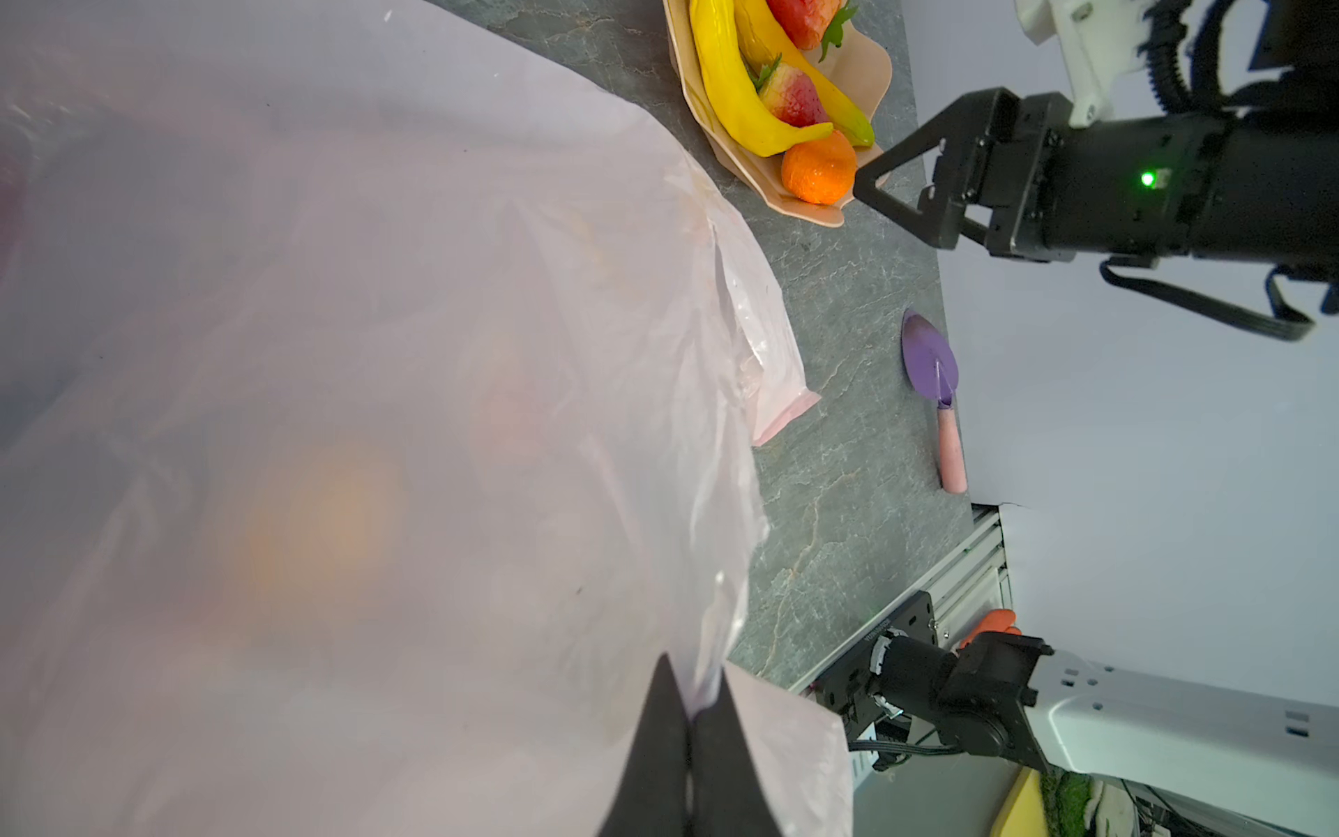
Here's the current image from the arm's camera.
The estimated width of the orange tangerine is 5.6 cm.
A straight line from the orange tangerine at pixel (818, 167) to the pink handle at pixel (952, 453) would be 39.0 cm long.
